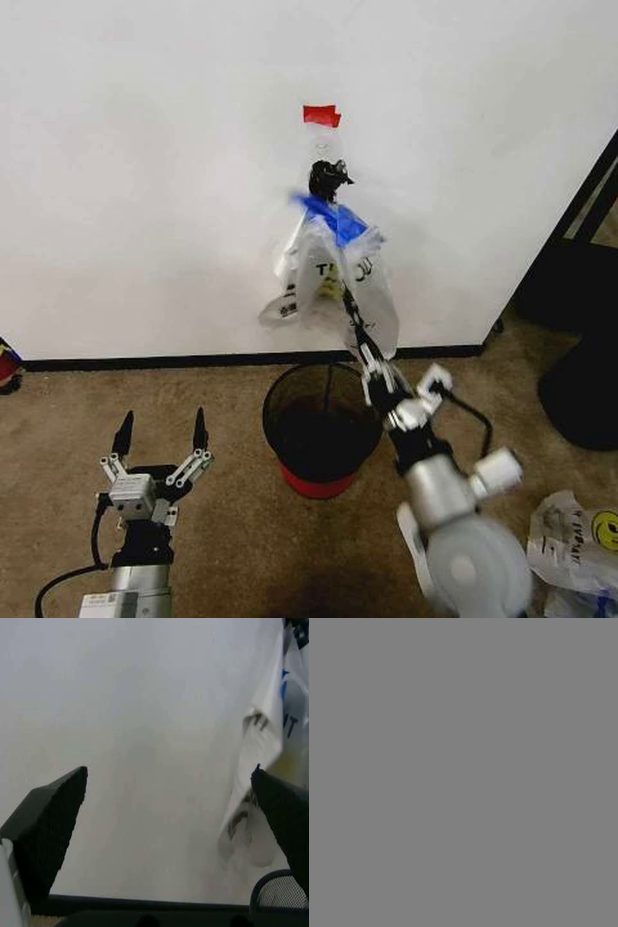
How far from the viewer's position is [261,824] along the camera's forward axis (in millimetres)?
488

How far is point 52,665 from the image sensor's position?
0.437 meters

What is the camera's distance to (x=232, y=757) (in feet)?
1.610

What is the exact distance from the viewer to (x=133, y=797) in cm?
50.2

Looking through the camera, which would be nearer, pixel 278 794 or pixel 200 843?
pixel 278 794

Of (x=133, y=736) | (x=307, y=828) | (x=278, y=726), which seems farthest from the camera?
(x=133, y=736)

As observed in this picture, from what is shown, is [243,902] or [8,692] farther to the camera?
[243,902]

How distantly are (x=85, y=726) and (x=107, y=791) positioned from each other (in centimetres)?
12.5

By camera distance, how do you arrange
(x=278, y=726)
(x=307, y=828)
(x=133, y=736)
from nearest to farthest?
1. (x=307, y=828)
2. (x=278, y=726)
3. (x=133, y=736)

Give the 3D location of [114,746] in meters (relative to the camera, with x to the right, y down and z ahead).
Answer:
(-0.090, -0.044, 0.476)

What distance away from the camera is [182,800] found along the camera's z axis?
1.667 ft

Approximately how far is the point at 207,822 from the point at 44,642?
47.7cm

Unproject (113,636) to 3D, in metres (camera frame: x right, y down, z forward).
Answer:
(-0.086, -0.211, 0.431)

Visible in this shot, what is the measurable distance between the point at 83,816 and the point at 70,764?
0.102m

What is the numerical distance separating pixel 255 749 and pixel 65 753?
16.19 inches

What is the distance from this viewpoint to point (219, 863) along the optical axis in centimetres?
54.4

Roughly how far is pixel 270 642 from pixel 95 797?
0.466 m

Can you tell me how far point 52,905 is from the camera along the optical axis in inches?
21.60

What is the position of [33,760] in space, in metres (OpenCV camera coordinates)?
(-0.281, -0.021, 0.476)

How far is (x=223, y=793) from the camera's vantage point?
1.665 ft

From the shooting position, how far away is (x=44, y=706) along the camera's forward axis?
0.453 meters

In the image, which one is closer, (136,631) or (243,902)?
(136,631)

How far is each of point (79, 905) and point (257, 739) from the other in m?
0.530
